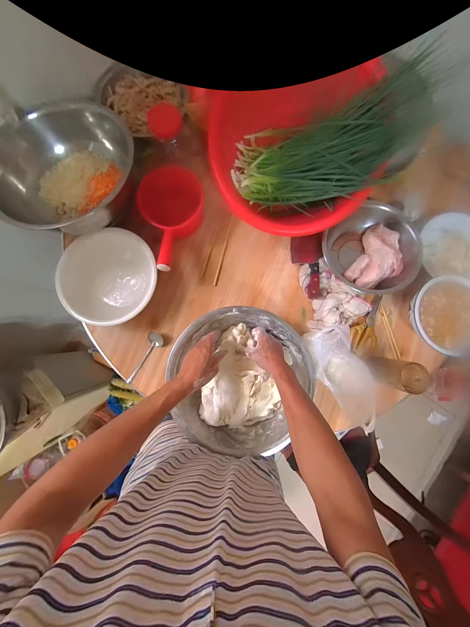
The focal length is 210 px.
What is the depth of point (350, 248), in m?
0.572
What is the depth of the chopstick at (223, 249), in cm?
66.2
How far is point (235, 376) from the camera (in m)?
0.516
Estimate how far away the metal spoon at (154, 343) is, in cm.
62.0
